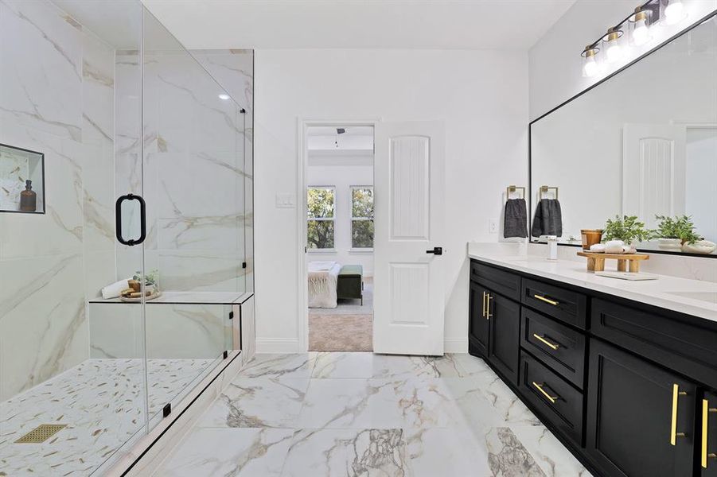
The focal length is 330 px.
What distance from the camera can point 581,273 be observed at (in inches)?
69.5

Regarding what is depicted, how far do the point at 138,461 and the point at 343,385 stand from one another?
1247mm

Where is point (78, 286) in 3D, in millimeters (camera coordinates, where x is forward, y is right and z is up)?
(1797, -1530, -263)

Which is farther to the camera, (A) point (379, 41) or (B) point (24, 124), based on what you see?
(A) point (379, 41)

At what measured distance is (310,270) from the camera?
4629mm

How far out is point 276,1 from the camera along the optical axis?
2.33 m

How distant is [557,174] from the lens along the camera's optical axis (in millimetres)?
2609

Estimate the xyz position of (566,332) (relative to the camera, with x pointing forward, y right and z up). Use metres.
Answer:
(1.65, 1.04, -0.47)

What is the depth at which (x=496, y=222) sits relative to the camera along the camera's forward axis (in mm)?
2988

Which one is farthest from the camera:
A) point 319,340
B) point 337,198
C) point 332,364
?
point 337,198

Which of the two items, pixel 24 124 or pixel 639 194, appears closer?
pixel 24 124

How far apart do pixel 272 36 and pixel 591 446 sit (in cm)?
340

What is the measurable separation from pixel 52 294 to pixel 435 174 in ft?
8.64

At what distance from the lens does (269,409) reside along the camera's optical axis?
204cm

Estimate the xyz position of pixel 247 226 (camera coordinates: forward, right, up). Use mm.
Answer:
(2912, -986, 109)

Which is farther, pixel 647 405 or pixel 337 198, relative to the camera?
pixel 337 198

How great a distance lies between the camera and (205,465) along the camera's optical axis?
155 cm

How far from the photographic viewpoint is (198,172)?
7.79 ft

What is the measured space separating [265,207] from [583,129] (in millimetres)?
2552

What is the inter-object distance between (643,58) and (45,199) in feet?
10.6

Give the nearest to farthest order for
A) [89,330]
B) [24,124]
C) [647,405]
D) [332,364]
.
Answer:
[647,405], [24,124], [89,330], [332,364]

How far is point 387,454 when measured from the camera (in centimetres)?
163

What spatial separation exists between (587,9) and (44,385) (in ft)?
12.9
